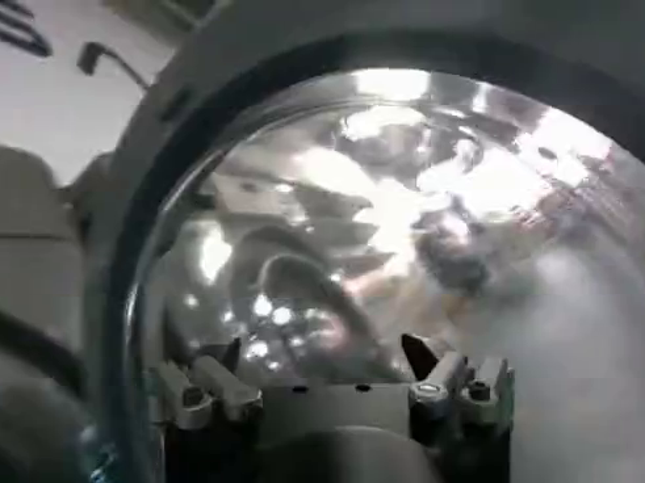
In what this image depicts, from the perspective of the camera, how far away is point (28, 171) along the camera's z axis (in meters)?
0.52

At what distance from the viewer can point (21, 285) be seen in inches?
16.64

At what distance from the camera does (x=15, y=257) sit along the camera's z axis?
437mm

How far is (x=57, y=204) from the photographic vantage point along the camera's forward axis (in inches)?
20.73

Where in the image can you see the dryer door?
(411, 223)

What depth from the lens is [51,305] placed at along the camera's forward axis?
434 millimetres
